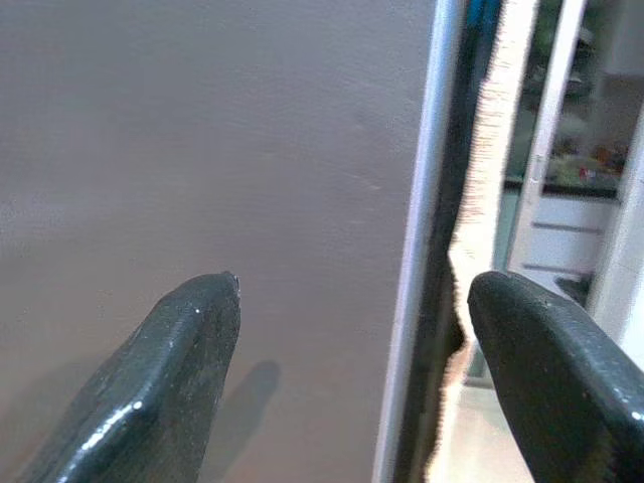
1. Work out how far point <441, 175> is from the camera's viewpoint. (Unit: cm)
19.8
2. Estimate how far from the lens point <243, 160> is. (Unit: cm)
20.4
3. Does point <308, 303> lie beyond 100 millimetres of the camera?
yes
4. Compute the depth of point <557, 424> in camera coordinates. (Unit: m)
0.066
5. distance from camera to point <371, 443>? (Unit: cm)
25.5
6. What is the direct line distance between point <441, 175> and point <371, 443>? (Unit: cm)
17.1
